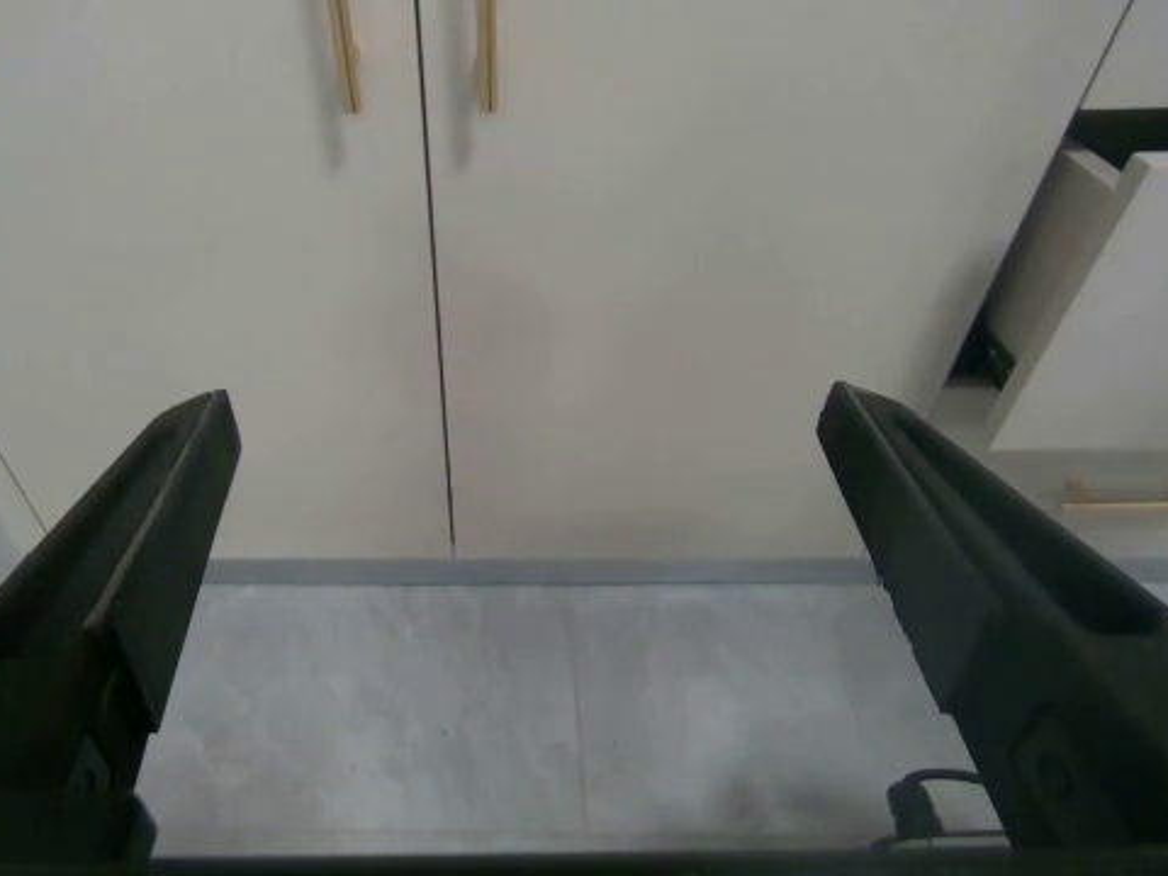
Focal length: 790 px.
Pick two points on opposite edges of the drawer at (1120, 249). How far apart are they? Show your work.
Physical size: about 23.5 cm
Endpoints: (1120, 113), (1120, 448)
Size in the image = 448 - 113 = 335 px
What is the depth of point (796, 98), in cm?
48.3
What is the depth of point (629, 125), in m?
0.496
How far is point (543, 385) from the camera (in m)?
0.643
